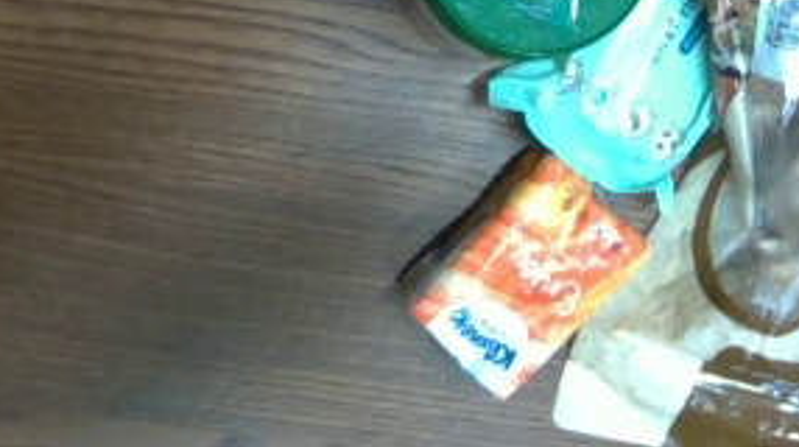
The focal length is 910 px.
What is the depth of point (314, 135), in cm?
33.1
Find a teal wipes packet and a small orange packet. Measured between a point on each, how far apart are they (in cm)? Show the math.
Teal wipes packet: at (616, 101), depth ≈ 30.7 cm
Small orange packet: at (529, 261), depth ≈ 31.0 cm
Difference across the image ≈ 6.1 cm
Depth difference = 31.0 - 30.7 = 0.3 cm
Total distance = sqrt(difference across the image^2 + depth difference^2) = sqrt(6.1^2 + 0.3^2) = 6.1 cm
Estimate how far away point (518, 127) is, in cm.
33.5
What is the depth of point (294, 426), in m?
0.34
